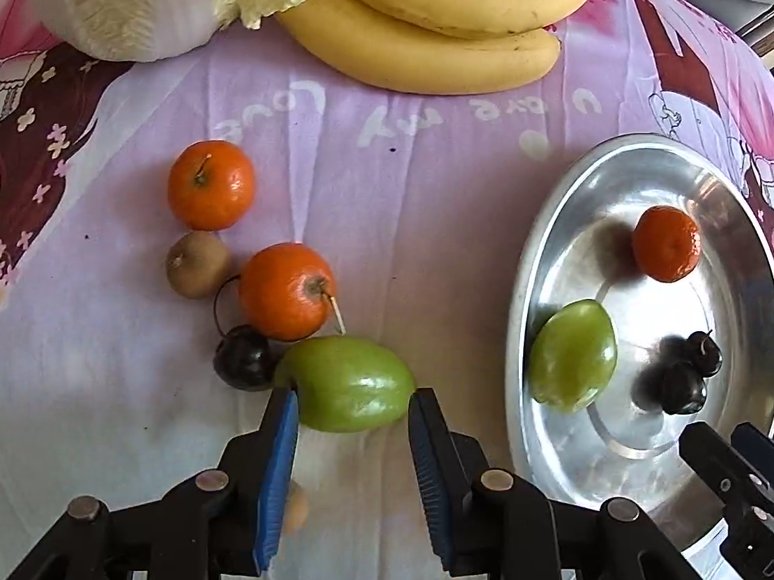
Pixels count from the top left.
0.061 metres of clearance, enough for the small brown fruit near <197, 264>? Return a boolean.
true
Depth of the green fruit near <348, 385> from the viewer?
0.145 metres
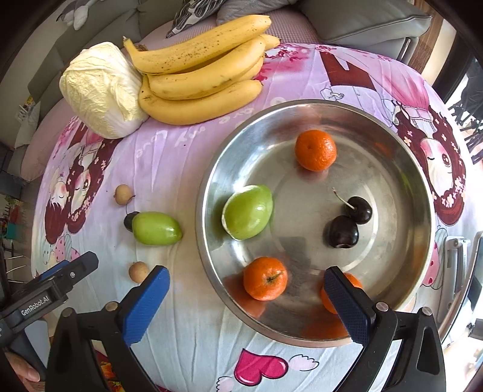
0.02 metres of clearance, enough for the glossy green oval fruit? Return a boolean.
false
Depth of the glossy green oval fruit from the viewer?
0.149 metres
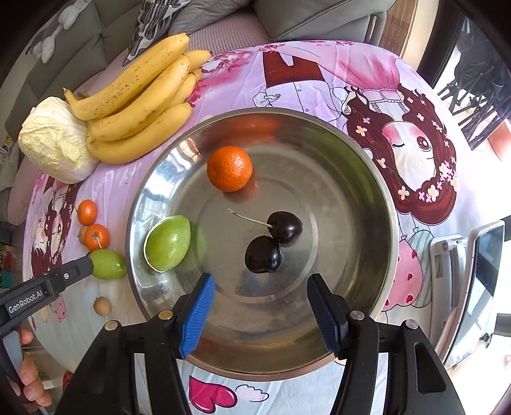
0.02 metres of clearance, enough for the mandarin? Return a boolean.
false
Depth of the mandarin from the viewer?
0.151 metres
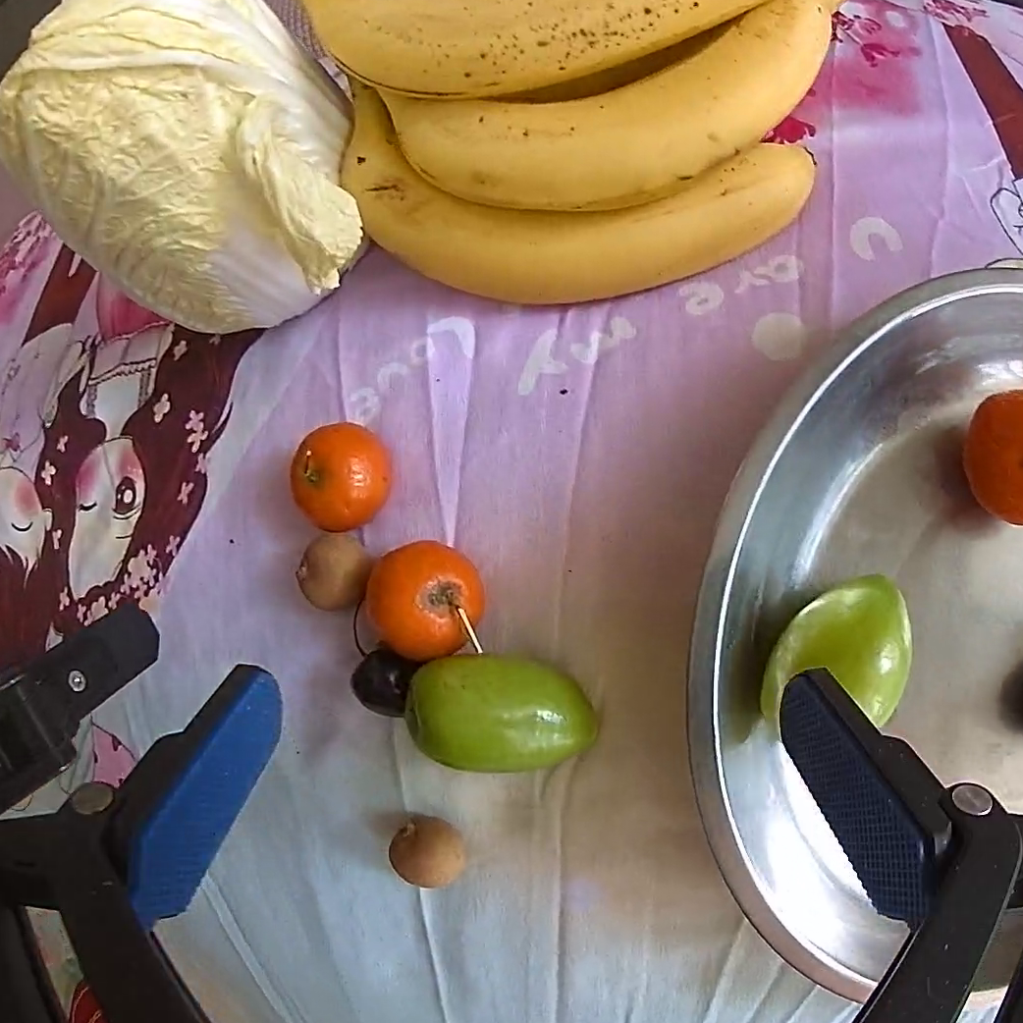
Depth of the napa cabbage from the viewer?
0.118 metres
